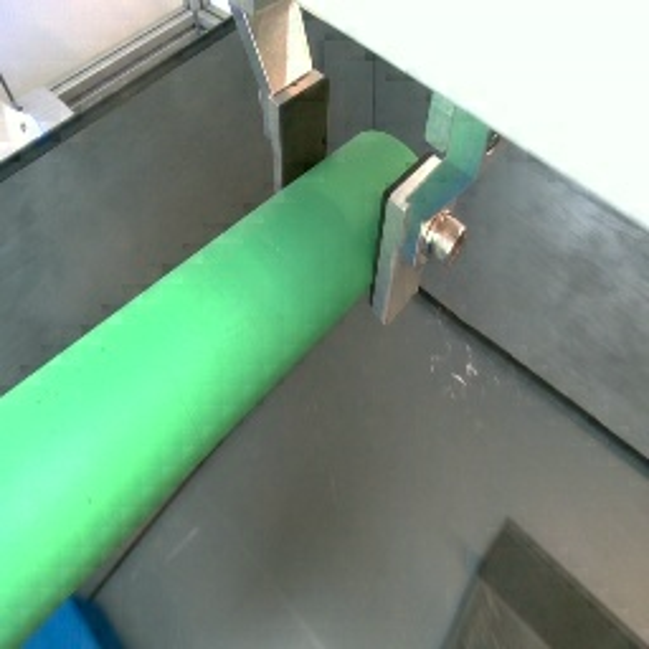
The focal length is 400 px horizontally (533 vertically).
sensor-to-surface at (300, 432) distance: 353 millimetres
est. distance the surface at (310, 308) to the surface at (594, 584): 301 millimetres
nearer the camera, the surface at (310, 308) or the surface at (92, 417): the surface at (92, 417)
